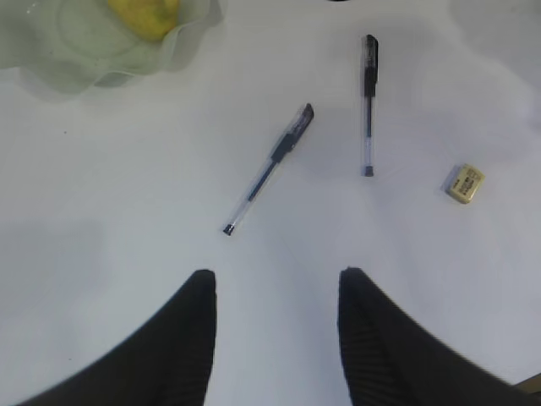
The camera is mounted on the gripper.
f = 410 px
the banana alignment move from the gripper axis - 11.7 cm to the left / 8.3 cm up
fingertip distance (the eraser) - 33.2 cm
wrist-cam TCP alignment to the plate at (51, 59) - 21.7 cm to the left / 4.4 cm up
the banana approach depth from the jaw tips - 30.5 cm
the plate forward offset from fingertips along the gripper's pointing direction - 32.1 cm
